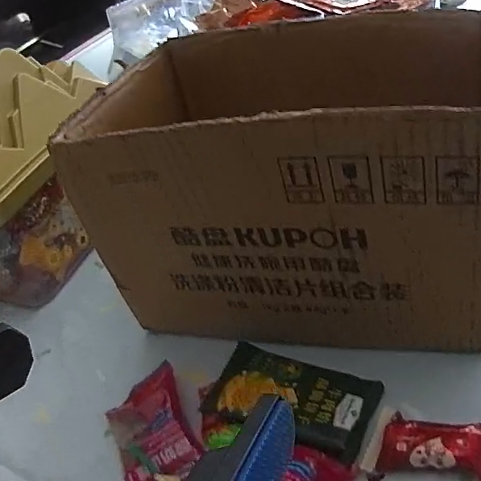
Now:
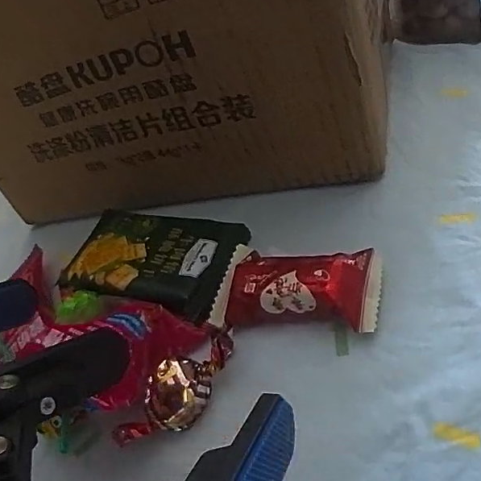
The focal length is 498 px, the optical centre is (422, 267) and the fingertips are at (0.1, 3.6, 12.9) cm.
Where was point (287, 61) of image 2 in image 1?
[446, 267]
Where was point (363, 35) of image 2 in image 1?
out of view
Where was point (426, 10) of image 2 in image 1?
out of view
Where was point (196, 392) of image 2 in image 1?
out of view
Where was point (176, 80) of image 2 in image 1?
[343, 262]
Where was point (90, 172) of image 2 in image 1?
[230, 307]
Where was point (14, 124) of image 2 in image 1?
[160, 254]
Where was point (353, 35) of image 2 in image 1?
out of view
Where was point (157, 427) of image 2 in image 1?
out of view
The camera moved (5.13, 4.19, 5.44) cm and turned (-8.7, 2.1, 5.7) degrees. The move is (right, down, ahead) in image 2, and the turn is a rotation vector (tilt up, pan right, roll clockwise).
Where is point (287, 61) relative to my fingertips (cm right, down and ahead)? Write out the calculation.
Same point in image 1: (446, 267)
Lens distortion: too large to triangulate
Depth: about 16.9 cm
Right of the camera: about -5.0 cm
Down from the camera: about -7.7 cm
Offset = (right, down, depth) - fingertips = (-5.0, -7.7, 16.9) - (0.1, 3.6, 12.9) = (-5.1, -11.3, 4.0) cm
Is that point where the fingertips would close? no
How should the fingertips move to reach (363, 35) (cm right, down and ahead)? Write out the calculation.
Same point in image 1: out of view, so can't triangulate
Depth: about 17.2 cm
Right of the camera: about -2.2 cm
Down from the camera: about -8.7 cm
Offset = (right, down, depth) - fingertips = (-2.2, -8.7, 17.2) - (0.1, 3.6, 12.9) = (-2.3, -12.3, 4.3) cm
Is that point where the fingertips would close? no
